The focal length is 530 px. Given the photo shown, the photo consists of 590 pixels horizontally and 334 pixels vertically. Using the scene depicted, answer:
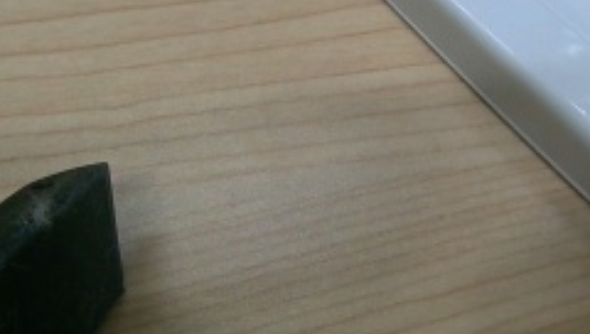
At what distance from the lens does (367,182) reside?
0.344ft

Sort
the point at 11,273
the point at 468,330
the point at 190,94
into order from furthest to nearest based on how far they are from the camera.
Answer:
the point at 190,94 → the point at 468,330 → the point at 11,273

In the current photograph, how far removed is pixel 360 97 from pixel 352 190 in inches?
0.85

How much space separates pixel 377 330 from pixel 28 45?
0.322 ft

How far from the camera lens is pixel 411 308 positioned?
0.094m

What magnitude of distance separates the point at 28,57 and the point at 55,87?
0.036 ft

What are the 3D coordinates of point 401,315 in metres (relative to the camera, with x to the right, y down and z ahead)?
(0.019, 0.026, 0.094)

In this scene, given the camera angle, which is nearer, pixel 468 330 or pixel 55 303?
pixel 55 303

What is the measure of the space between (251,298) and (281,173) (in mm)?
25

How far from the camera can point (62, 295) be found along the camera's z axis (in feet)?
0.238

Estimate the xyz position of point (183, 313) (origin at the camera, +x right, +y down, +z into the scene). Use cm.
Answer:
(-2.0, 2.6, 9.6)

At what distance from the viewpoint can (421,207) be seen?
102mm

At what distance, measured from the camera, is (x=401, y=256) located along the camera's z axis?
0.098 metres

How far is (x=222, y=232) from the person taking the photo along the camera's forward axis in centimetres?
10.2

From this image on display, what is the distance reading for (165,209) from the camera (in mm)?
104

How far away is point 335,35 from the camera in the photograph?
0.395 ft

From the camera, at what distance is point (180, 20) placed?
0.124 m

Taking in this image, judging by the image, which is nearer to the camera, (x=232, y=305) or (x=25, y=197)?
(x=25, y=197)

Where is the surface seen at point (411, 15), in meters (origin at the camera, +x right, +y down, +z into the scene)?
(0.027, -0.035, 0.122)

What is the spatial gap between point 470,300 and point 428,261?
0.010 m

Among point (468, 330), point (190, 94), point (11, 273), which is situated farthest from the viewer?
point (190, 94)

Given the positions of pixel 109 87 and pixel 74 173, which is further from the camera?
pixel 109 87

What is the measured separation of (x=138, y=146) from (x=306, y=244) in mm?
40
